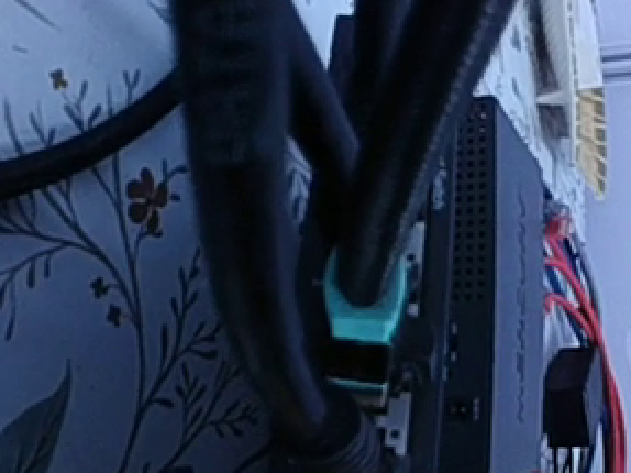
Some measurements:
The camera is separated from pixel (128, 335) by 0.143 metres.
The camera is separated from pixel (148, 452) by 0.145 metres.
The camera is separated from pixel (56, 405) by 0.125 metres.
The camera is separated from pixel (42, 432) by 0.121 metres.
